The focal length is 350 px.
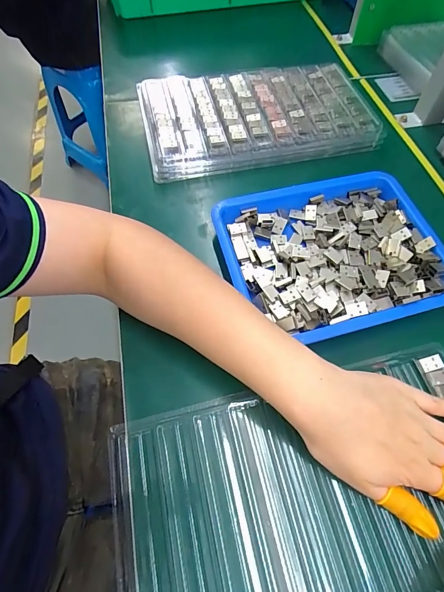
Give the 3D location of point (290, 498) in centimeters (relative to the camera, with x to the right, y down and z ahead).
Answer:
(5.2, 14.8, 26.7)

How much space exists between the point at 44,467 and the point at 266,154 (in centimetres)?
42.7

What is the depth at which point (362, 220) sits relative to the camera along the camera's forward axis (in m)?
0.36

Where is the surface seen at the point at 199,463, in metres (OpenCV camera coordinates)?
(-0.016, 0.126, 0.277)

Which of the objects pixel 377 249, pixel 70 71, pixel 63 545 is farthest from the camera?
pixel 70 71

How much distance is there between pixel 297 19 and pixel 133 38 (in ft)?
1.08

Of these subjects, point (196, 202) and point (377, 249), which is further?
point (196, 202)

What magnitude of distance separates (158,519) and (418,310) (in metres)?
0.27

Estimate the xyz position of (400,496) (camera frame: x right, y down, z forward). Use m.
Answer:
(0.121, 0.134, 0.239)

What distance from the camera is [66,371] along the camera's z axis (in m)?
0.48

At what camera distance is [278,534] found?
258mm

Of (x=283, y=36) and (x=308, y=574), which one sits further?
(x=283, y=36)

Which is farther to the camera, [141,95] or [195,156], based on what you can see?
[141,95]

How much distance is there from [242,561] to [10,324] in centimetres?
112.1

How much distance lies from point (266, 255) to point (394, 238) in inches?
5.30

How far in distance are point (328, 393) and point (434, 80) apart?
44.6 centimetres

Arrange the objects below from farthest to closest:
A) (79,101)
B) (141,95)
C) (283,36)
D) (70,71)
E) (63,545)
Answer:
(79,101) > (70,71) > (283,36) > (141,95) > (63,545)

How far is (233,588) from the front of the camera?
0.25 meters

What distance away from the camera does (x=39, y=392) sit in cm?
43.5

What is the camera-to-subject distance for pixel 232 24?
0.63 m

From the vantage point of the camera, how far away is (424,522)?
236 mm

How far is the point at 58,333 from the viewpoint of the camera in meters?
1.23

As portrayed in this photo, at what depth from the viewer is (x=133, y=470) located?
27.5cm
